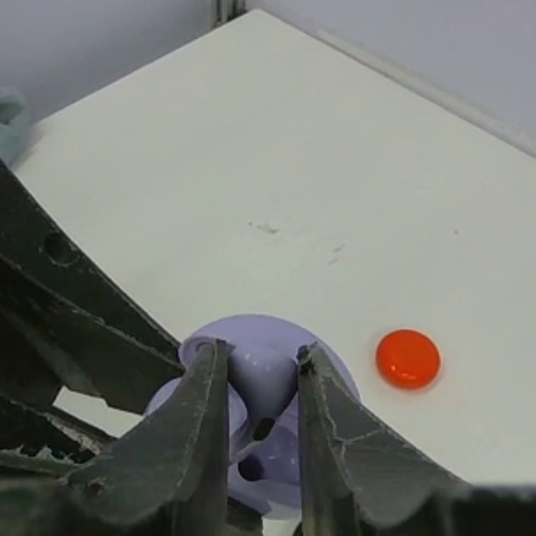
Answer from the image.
Prompt: If the orange-red round disc were pushed toward the left edge of the photo, would it get horizontally farther from the lavender earbud at (268, 364)?
Response: No.

Prompt: Which one, the lavender earbud at (268, 364) or the orange-red round disc, is not the rightmost of the two?
Response: The lavender earbud.

